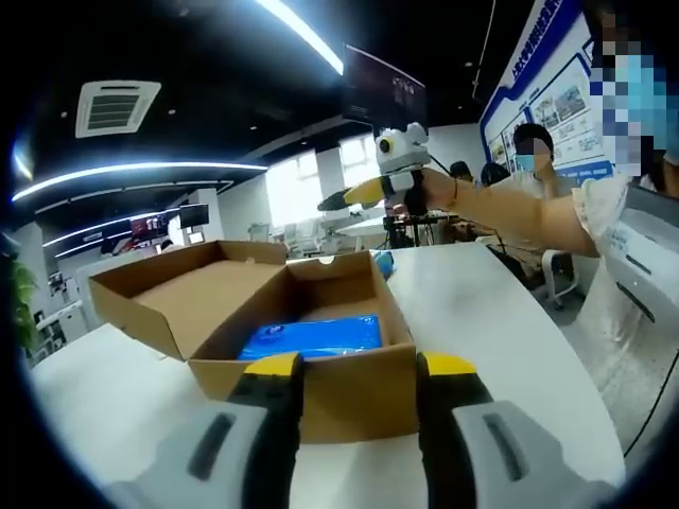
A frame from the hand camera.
how far between the point at (451,141) and the point at (433,425)
Report lengths in cm. Approximately 453.4 cm.
Could you work out the distance between the point at (314,197) and the point at (386,383) (cm)? Approximately 476.8 cm.
Which lies at a shorter distance from the camera: the point at (451,141) or the point at (392,414)? The point at (392,414).
From the camera, how far is the point at (314,197) (cm)? Approximately 460.4 cm.
Of the point at (386,383) and the point at (394,241), is the latter farther from the camera? Yes.
Does the point at (273,185) sit beyond the 800 cm mark from the camera? No.
how far away is the point at (433,425) from the camera in this shot
Report lengths in cm. Approximately 6.3 cm.
how far is it the point at (273,185) to the point at (394,241)
Report lengths in cm. Approximately 470.5 cm.
